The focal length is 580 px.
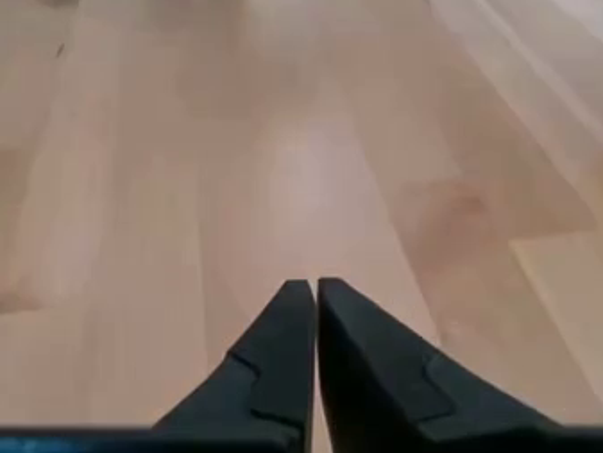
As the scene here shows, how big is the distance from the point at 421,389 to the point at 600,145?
1.014ft

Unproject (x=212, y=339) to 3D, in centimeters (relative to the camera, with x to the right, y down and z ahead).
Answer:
(-3.7, 4.6, 23.7)

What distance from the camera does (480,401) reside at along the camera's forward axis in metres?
0.065

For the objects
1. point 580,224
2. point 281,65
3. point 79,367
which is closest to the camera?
point 79,367

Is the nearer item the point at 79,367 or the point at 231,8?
the point at 79,367

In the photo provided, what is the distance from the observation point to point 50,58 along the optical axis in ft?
1.342

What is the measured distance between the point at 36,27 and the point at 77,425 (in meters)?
0.360

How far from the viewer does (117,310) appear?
0.805 ft

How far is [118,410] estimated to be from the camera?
0.213 metres

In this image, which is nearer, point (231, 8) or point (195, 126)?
point (195, 126)

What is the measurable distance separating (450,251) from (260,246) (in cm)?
8.7

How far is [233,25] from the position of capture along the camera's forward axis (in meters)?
0.442

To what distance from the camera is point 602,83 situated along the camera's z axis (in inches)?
14.77

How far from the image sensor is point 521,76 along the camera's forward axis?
0.382 metres

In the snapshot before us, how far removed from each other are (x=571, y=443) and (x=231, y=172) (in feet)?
0.933

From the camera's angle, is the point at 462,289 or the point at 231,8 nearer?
the point at 462,289

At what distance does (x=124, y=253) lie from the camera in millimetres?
270

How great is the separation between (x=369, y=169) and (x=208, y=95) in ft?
0.405

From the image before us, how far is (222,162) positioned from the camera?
319 mm

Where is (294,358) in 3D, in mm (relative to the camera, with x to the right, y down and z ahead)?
(-1, 17, 73)

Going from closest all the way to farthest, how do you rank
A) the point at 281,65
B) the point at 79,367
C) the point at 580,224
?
the point at 79,367 → the point at 580,224 → the point at 281,65

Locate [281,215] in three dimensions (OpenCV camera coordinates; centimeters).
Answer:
(-1.0, -0.6, 28.9)

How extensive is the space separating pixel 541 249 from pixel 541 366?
0.208 ft
